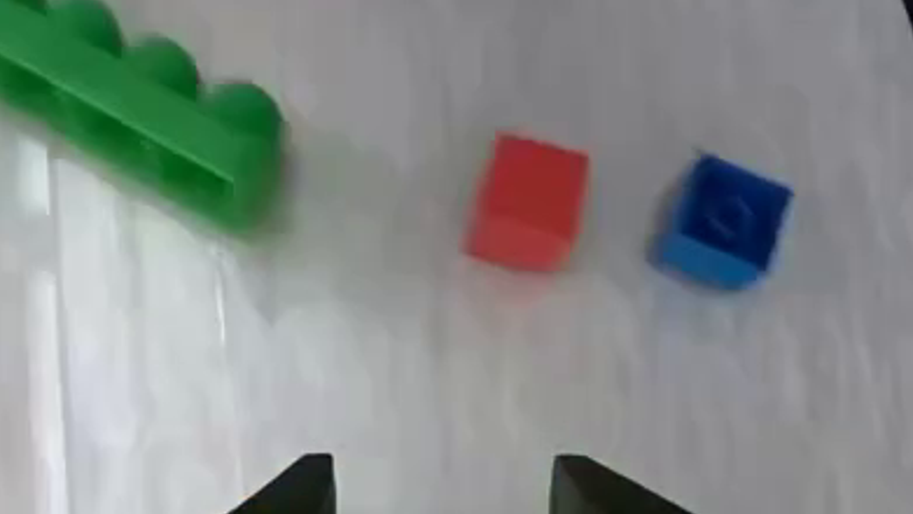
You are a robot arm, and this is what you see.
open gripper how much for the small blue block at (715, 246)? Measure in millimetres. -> 32mm
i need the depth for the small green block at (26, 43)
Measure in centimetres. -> 22.9cm
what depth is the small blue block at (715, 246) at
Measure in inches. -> 9.1in
